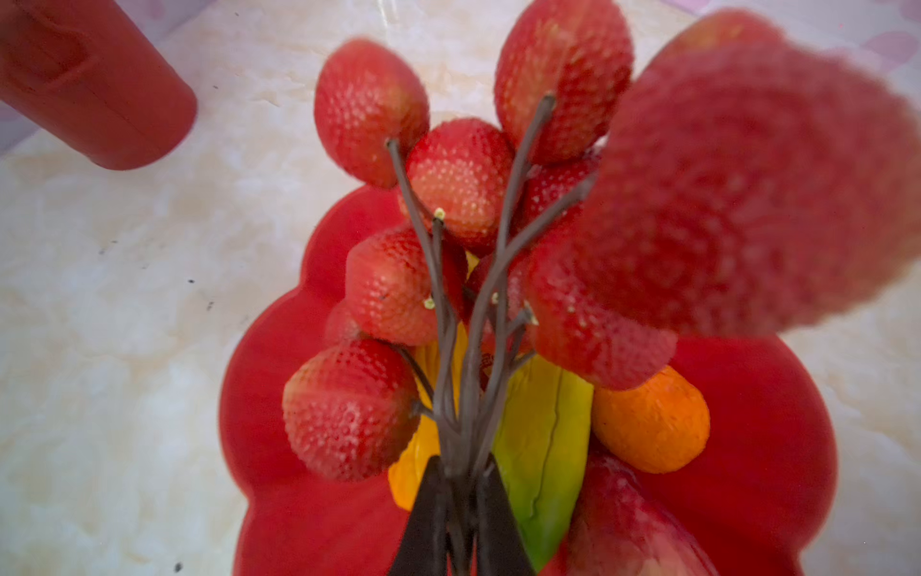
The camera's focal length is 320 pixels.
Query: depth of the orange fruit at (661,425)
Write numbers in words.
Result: Fourteen centimetres
